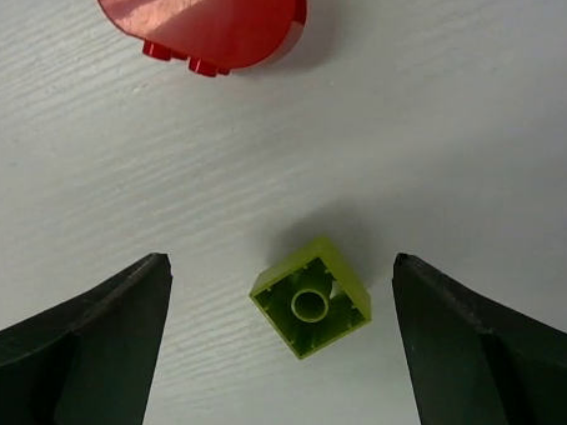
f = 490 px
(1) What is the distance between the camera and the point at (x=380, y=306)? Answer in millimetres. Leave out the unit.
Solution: 196
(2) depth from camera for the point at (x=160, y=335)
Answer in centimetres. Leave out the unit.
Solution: 14.2
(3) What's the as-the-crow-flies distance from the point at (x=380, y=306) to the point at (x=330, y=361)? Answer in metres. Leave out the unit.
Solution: 0.033
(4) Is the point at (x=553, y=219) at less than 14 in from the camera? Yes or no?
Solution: Yes
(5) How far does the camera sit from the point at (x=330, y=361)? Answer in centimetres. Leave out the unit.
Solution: 20.6
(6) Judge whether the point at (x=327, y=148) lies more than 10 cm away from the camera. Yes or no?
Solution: Yes
